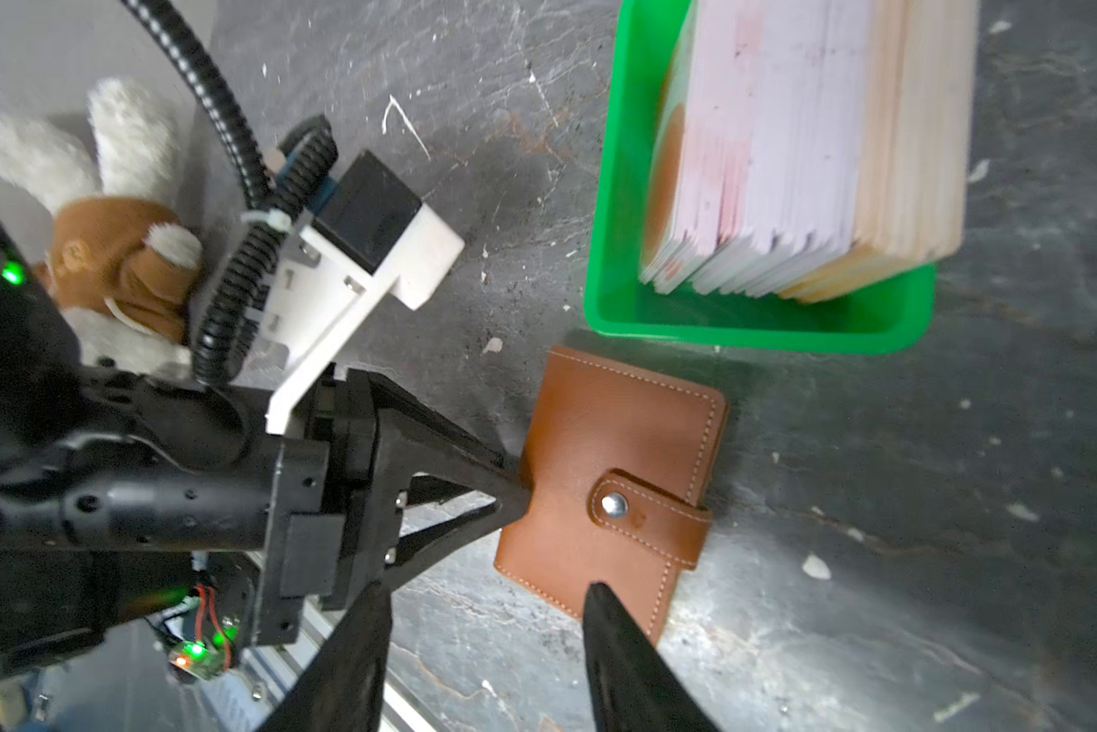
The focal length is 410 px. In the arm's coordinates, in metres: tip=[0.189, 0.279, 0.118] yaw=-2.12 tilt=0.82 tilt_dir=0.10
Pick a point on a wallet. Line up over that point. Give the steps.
Wallet: at (626, 428)
Where the gripper would land: (600, 528)
Offset right in the picture ~ 0.012 m
Offset up in the picture ~ 0.038 m
Picture right, in the arm's axes = (cos(yaw), sin(yaw)) = (cos(-2.12), sin(-2.12)) = (-0.522, -0.853)
Picture up, in the arm's axes = (-sin(yaw), cos(yaw)) = (0.853, -0.522)
Move = offset right * picture right + offset up * picture up = 0.012 * (-0.522, -0.853) + 0.038 * (0.853, -0.522) = (0.026, -0.030) m
Target = tip + move = (0.189, 0.279) + (0.026, -0.030) = (0.215, 0.249) m
Length of the move = sqrt(0.026**2 + (-0.030)**2) = 0.040 m
Lined up before moving (within 0.02 m)? 0.040 >= 0.02, so no
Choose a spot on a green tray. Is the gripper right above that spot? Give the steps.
Green tray: at (874, 321)
Where the gripper would land: (600, 528)
Offset right in the picture ~ 0.089 m
Offset up in the picture ~ 0.067 m
Picture right, in the arm's axes = (cos(yaw), sin(yaw)) = (cos(-2.12), sin(-2.12)) = (-0.522, -0.853)
Picture up, in the arm's axes = (-sin(yaw), cos(yaw)) = (0.853, -0.522)
Move = offset right * picture right + offset up * picture up = 0.089 * (-0.522, -0.853) + 0.067 * (0.853, -0.522) = (0.011, -0.111) m
Target = tip + move = (0.189, 0.279) + (0.011, -0.111) = (0.200, 0.168) m
Length of the move = sqrt(0.011**2 + (-0.111)**2) = 0.112 m
Lined up (within 0.02 m)? 0.112 >= 0.02, so no
